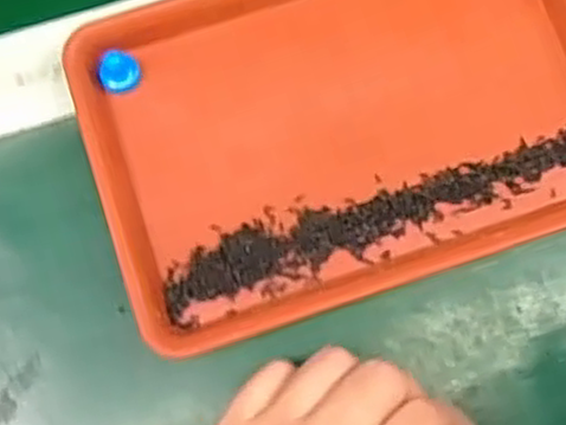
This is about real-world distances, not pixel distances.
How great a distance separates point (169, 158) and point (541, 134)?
17.2cm

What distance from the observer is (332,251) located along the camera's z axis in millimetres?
390

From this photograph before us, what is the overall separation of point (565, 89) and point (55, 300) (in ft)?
0.836

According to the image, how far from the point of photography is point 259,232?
38.9 centimetres

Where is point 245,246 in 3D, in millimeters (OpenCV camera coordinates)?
(-17, 15, 388)

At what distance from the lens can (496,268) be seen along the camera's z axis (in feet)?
1.280

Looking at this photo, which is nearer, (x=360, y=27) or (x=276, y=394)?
(x=276, y=394)

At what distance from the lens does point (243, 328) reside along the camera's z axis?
14.76 inches

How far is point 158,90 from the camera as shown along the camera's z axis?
398mm

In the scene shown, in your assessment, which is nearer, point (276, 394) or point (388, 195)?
point (276, 394)

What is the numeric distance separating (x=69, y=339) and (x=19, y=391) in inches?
1.18

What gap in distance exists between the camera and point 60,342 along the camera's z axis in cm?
38.5

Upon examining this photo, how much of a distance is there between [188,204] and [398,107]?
0.107 metres

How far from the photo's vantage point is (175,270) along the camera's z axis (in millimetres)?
386

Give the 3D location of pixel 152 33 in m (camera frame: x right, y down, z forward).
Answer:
(-0.062, -0.084, 0.399)

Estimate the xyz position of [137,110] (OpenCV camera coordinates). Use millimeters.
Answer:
(-67, -47, 395)

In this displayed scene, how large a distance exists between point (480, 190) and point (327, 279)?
0.266 feet

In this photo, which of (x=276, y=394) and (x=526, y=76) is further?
(x=526, y=76)

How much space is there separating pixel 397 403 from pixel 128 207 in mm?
143

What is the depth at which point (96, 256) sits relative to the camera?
0.393 m

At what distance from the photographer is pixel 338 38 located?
1.325 feet
